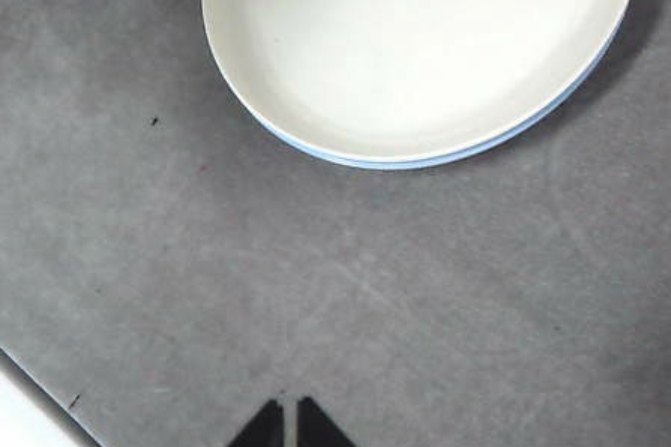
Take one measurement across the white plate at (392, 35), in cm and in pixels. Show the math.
Actual span: about 18.8 cm
Edge pixels: (207, 34), (613, 34)
Span in pixels = 613 - 207 = 406 px
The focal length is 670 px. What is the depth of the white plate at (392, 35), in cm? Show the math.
Depth = focal length * actual span / span in pixels = 670 * 18.8 / 406 = 31.0 cm
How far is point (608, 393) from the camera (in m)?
0.282
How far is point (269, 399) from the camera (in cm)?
32.6
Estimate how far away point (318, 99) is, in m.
0.342
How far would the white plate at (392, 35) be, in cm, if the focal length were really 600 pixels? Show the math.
Depth = focal length * actual span / span in pixels = 600 * 18.8 / 406 = 27.8 cm
